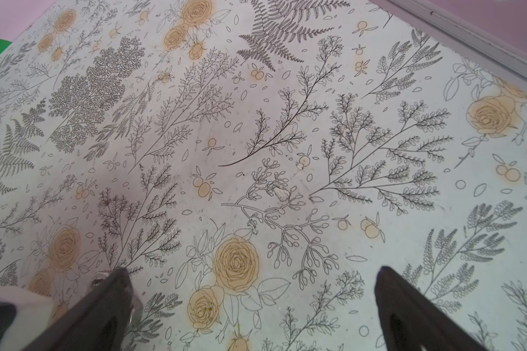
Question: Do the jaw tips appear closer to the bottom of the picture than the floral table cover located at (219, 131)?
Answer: yes

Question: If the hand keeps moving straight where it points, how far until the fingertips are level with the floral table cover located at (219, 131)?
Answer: 16.3 cm

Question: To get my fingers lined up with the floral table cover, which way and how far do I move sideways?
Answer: left: 3.6 cm

